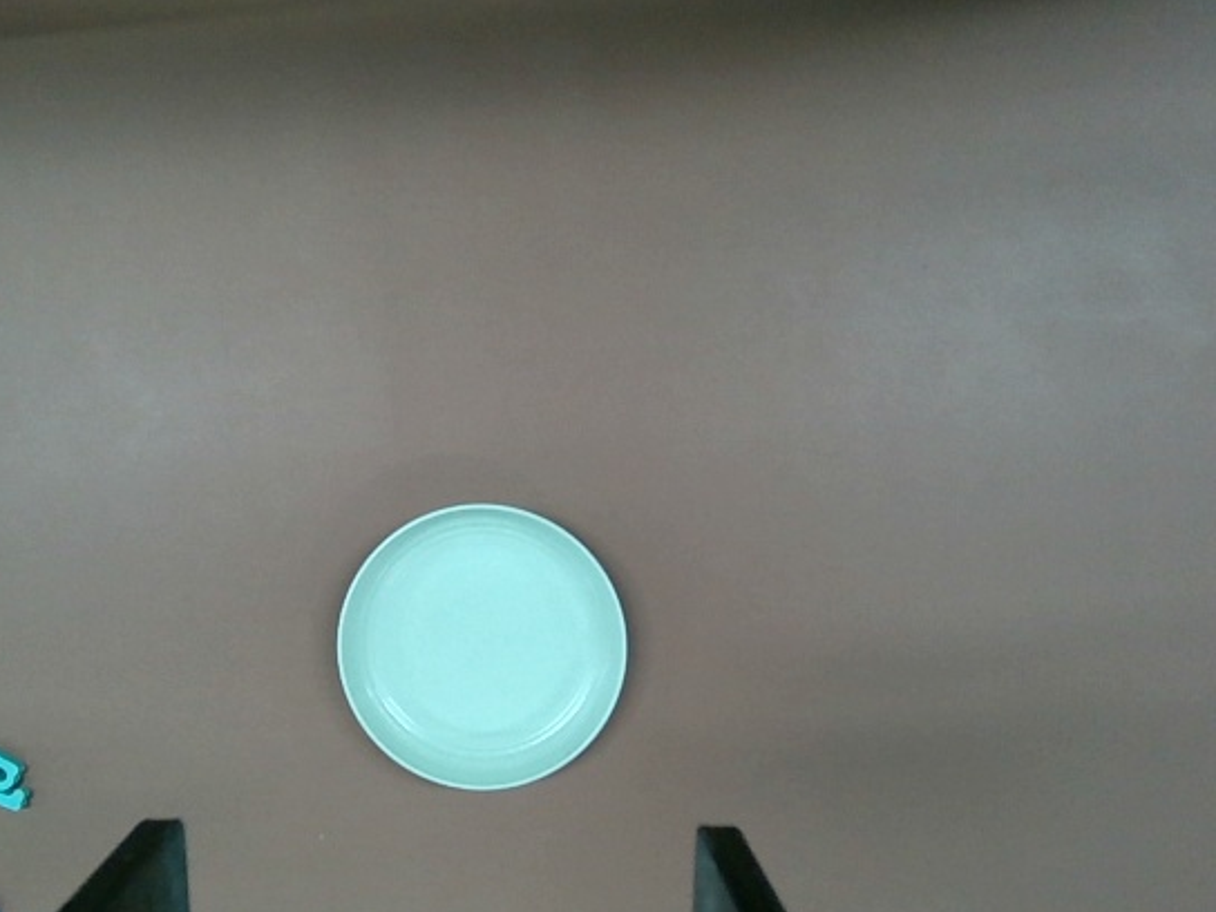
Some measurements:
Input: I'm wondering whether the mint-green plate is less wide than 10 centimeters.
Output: nope
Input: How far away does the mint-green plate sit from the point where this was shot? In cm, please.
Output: 61.2 centimeters
